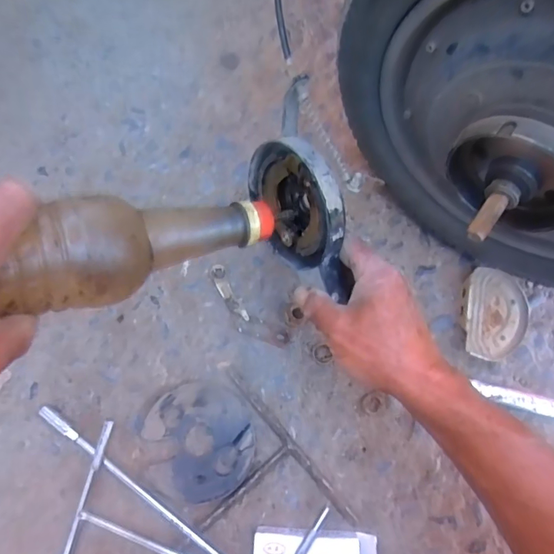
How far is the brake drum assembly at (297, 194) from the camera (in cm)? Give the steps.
Edge pixels: (286, 92), (345, 303)
Real span ≈ 17.8 cm
Apparent span = sqrt((345 - 286)^2 + (303 - 92)^2) = 219 px
Focal length ≈ 470 px
Distance from the camera = focal length * real span / apparent span = 470 * 17.8 / 219 = 38.2 cm
